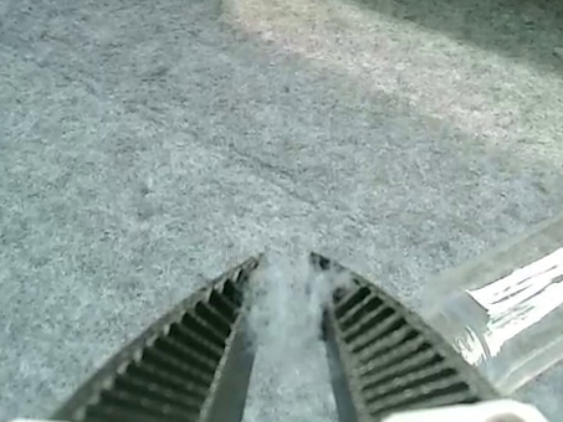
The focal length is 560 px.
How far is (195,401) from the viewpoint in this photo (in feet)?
0.30

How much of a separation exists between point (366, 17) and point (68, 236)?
0.20 metres

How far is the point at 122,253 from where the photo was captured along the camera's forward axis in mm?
224

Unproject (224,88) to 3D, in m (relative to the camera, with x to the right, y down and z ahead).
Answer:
(-0.029, -0.061, 0.279)

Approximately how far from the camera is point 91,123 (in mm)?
263

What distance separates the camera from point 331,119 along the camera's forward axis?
0.882ft

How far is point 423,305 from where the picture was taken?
213 mm

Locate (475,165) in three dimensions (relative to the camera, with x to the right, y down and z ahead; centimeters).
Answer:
(8.9, -2.1, 25.4)

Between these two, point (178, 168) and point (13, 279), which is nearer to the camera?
point (13, 279)

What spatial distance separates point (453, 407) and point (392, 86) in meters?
0.22

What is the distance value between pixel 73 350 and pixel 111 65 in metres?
0.15

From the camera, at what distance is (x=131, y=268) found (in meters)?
0.22

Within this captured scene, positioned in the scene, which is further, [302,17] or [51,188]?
[302,17]

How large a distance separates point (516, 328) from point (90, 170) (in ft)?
0.60

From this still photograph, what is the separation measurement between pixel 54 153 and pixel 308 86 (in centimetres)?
12.4

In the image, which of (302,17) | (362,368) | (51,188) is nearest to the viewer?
(362,368)

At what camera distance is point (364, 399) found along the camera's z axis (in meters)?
0.09

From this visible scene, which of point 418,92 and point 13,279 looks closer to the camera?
point 13,279

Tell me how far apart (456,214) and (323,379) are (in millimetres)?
92

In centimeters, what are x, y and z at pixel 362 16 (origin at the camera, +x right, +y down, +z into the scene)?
(4.7, -11.2, 31.7)

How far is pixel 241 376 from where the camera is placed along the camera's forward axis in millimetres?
112

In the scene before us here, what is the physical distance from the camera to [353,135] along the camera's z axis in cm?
26.3

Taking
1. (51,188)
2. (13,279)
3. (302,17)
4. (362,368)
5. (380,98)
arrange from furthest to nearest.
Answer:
(302,17) → (380,98) → (51,188) → (13,279) → (362,368)
